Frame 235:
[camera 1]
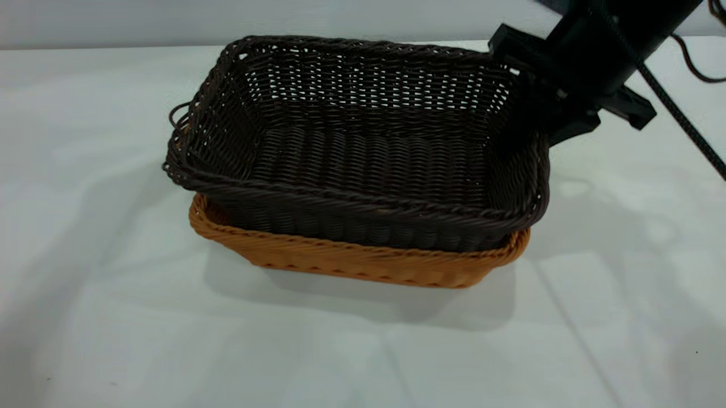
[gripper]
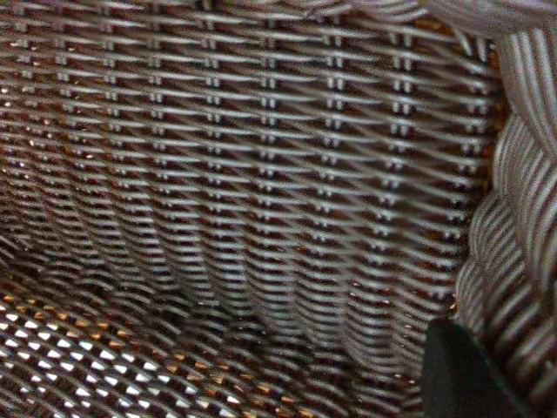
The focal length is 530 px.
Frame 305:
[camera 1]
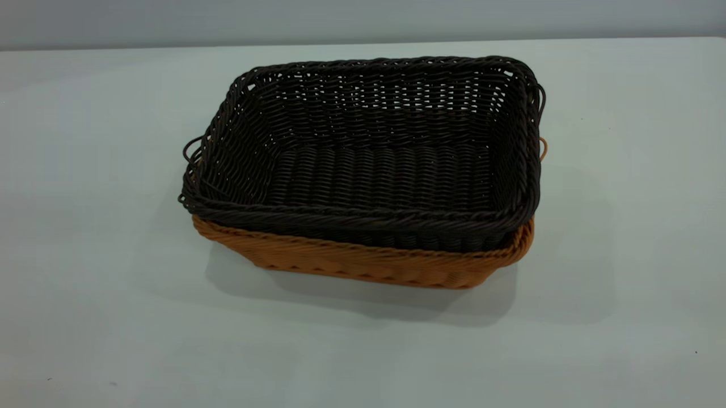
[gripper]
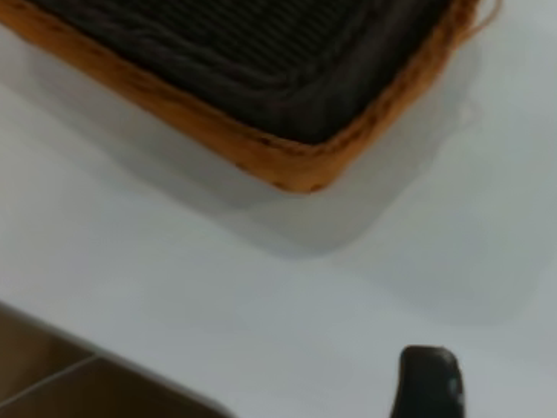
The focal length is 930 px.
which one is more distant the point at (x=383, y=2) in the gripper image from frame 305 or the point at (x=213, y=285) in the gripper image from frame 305 The point at (x=213, y=285) in the gripper image from frame 305
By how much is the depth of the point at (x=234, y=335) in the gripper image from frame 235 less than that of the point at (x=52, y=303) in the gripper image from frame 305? 28.3 cm
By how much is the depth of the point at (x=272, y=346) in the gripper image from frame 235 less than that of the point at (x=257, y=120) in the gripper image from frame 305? 22.6 cm
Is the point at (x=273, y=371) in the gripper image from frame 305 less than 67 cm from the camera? Yes
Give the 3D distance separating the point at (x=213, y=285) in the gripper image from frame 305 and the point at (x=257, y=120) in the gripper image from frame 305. 10.9 cm
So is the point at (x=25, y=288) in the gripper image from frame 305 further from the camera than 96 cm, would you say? No
